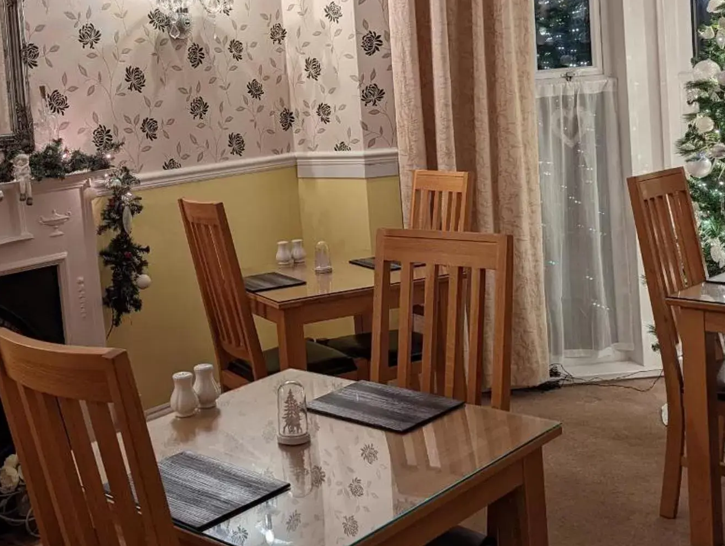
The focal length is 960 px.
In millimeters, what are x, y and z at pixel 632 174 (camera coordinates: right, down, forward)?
(1314, -490, 4795)

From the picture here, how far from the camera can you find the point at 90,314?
3.76m

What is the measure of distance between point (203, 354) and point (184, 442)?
2.45 meters

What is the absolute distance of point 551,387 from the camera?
186 inches

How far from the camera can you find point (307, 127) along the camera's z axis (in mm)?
4678

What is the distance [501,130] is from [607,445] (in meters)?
1.45

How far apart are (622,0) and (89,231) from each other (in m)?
2.74

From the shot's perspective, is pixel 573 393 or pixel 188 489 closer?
pixel 188 489

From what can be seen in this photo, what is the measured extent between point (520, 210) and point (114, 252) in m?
1.86

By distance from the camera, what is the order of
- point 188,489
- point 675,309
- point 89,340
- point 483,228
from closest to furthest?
point 188,489, point 675,309, point 89,340, point 483,228

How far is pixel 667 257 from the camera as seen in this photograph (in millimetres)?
3310

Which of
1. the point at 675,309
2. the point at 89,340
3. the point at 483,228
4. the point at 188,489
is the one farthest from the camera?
the point at 483,228

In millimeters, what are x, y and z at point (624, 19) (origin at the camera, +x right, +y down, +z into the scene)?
(1253, -1220, 4621)

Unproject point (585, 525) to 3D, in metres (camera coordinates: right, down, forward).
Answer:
(0.72, 0.82, 3.32)

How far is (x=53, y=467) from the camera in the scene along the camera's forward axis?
1.57 meters

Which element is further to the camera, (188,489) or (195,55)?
(195,55)

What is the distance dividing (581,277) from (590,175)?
1.68 feet

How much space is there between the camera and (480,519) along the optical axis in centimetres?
329

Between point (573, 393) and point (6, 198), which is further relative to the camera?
point (573, 393)

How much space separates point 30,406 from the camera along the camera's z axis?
5.13 feet

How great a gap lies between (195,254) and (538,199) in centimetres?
175

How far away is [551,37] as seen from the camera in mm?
4729

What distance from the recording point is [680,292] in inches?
125
